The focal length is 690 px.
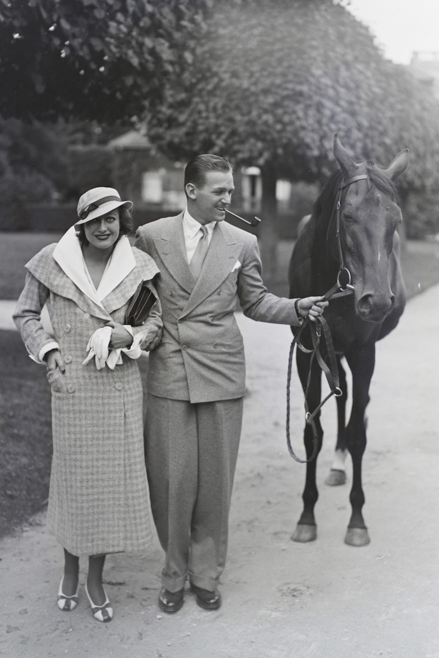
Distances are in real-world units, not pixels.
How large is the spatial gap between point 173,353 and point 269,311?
1.56 feet

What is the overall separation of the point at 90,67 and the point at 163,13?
0.63 m

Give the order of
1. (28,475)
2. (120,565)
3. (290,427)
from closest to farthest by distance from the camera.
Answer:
1. (120,565)
2. (28,475)
3. (290,427)

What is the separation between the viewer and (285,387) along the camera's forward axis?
22.3 ft

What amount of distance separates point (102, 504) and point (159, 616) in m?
0.58

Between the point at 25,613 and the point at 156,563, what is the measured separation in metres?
0.76

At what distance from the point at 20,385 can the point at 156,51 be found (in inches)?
118

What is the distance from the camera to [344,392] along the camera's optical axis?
4.85m

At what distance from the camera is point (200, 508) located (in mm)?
3096

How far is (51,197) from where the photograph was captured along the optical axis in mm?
18141

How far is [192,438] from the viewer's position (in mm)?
3023

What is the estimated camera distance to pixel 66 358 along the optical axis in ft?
9.19

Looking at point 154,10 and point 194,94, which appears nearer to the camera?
point 154,10

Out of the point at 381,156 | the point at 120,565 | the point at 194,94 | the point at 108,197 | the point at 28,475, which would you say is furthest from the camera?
the point at 381,156

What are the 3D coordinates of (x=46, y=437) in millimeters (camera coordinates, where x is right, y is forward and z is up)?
(-1269, 5043, -794)

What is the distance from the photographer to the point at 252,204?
1775 cm

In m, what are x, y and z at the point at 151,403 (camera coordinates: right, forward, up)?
(-0.31, 3.08, -0.34)

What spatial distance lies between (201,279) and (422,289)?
10.00 meters

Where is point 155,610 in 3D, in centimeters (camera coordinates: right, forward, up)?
(-28, 303, -124)

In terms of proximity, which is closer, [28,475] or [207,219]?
[207,219]

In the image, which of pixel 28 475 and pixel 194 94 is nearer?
pixel 28 475

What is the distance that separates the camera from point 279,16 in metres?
6.46

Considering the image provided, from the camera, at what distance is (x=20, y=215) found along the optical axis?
13555 mm
